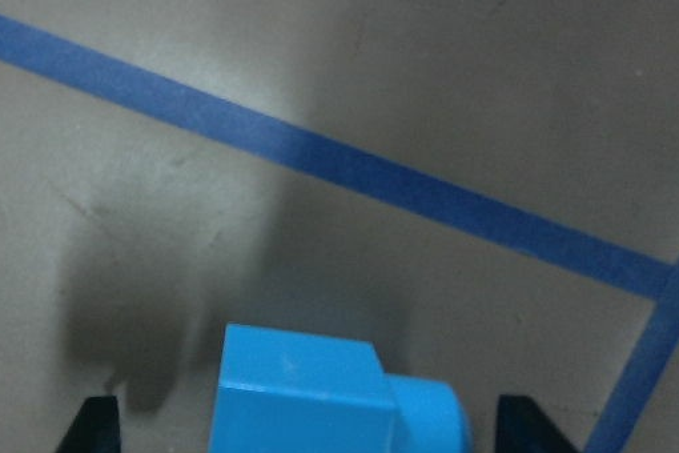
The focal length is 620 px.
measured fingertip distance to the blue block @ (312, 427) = 3 cm
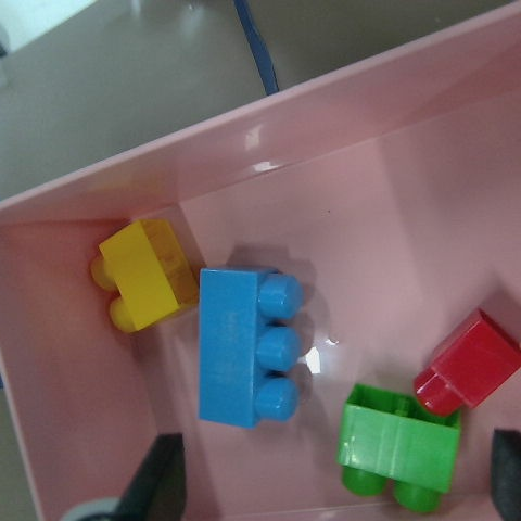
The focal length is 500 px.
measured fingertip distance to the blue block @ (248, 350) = 14 cm
